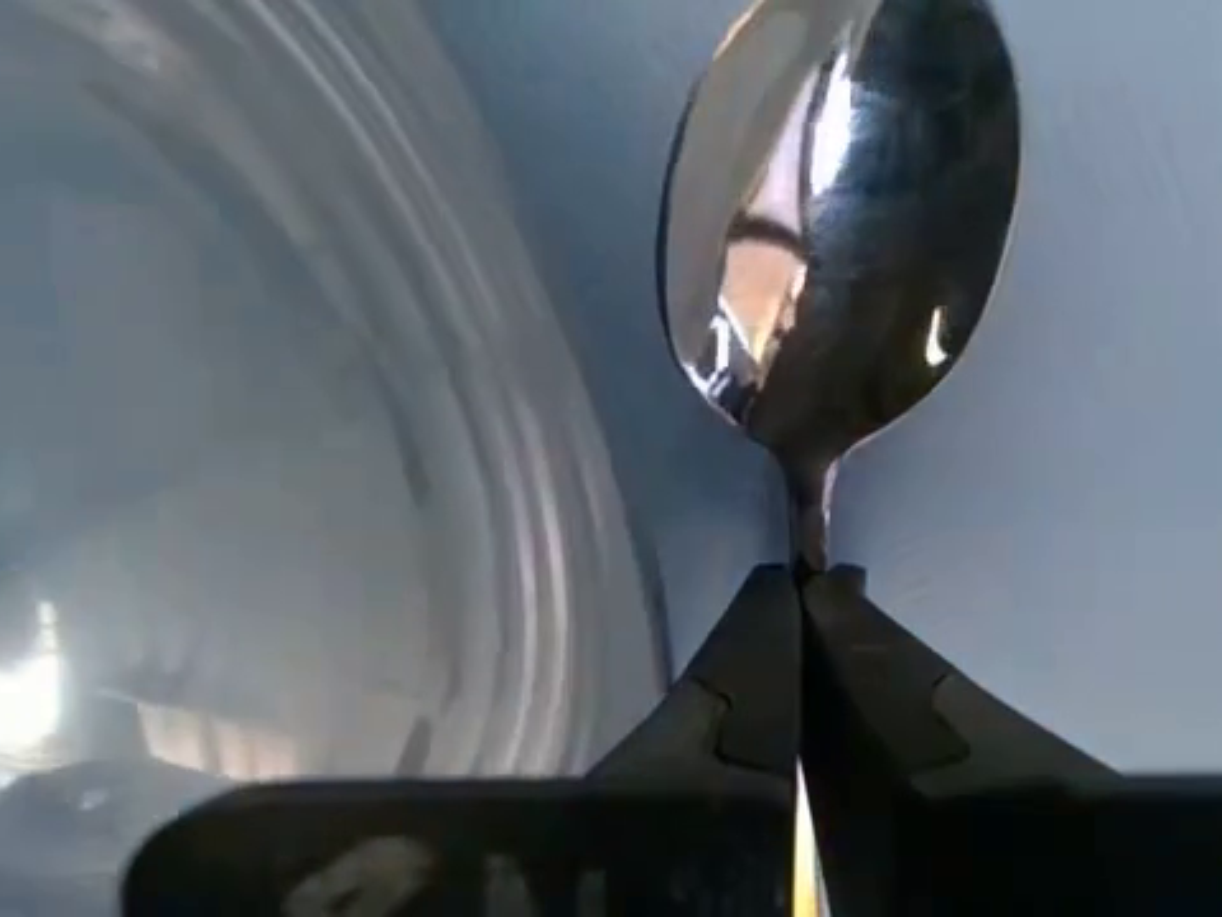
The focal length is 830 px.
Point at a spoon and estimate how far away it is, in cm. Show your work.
Location: (838, 205)
Edge pixels: (660, 286), (991, 286)
Size in pixels = 991 - 660 = 331 px
Physical size: about 3.8 cm
Depth = focal length * physical size / size in pixels = 830 * 3.8 / 331 = 9.5 cm
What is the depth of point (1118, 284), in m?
0.092
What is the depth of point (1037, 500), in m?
0.104
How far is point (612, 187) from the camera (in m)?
0.096
